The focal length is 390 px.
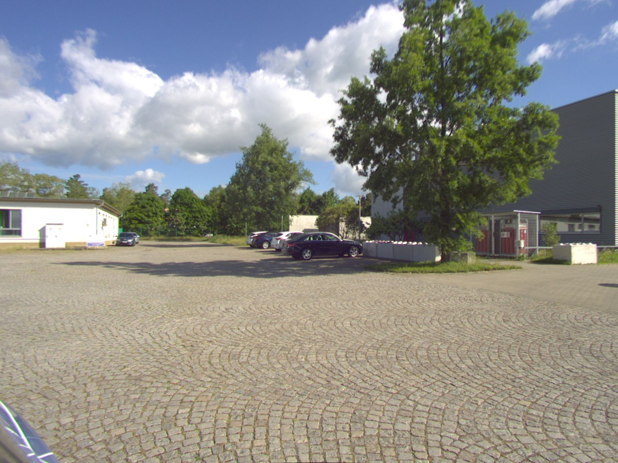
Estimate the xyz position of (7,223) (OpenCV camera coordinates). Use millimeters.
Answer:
(-26536, -681, 34670)

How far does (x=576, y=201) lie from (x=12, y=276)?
27053 millimetres

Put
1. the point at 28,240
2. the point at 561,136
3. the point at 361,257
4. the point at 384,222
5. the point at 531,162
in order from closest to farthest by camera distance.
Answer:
the point at 561,136
the point at 531,162
the point at 361,257
the point at 384,222
the point at 28,240

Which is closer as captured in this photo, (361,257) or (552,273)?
(552,273)

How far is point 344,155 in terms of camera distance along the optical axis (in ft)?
48.7

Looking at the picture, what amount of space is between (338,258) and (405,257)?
3658mm

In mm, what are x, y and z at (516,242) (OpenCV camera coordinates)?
(9711, 495, 17750)

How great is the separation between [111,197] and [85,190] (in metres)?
4.72

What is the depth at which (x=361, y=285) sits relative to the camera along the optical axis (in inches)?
400

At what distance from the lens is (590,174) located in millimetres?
21216

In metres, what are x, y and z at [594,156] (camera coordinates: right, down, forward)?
(15.83, -4.07, 20.92)

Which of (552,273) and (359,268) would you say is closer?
(552,273)

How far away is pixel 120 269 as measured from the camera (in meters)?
16.8

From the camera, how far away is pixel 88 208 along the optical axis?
34.6m

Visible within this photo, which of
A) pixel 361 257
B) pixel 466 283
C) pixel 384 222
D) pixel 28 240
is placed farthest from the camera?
pixel 28 240

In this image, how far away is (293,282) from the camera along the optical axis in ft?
36.2

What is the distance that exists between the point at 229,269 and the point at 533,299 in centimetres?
1152

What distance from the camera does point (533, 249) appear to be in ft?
60.3

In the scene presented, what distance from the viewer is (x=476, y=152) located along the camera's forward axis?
1184 cm

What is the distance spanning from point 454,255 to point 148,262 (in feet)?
53.6

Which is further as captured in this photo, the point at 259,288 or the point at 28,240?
the point at 28,240

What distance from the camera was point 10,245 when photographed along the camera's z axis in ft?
107

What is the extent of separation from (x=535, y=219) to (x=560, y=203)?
6.00 metres
